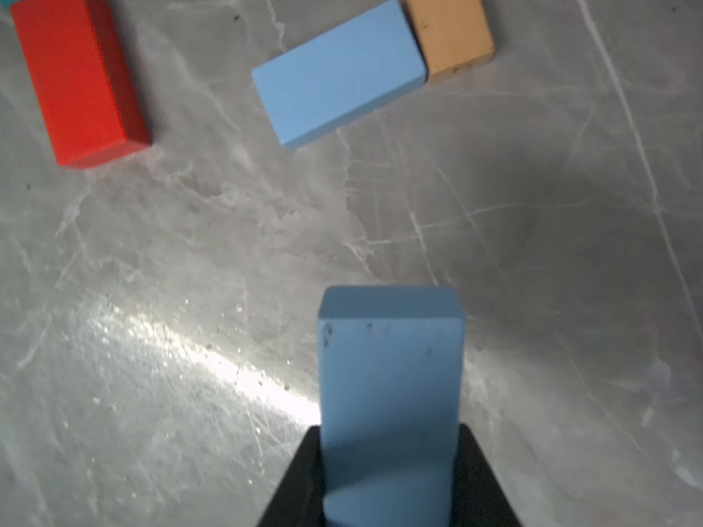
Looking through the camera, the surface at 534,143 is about 15.0 centimetres away.
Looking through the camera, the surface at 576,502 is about 16.4 centimetres away.
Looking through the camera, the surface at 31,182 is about 17.0 centimetres away.
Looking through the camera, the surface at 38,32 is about 14.7 centimetres away.
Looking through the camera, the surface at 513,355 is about 16.0 centimetres away.
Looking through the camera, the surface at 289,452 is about 17.3 centimetres away.
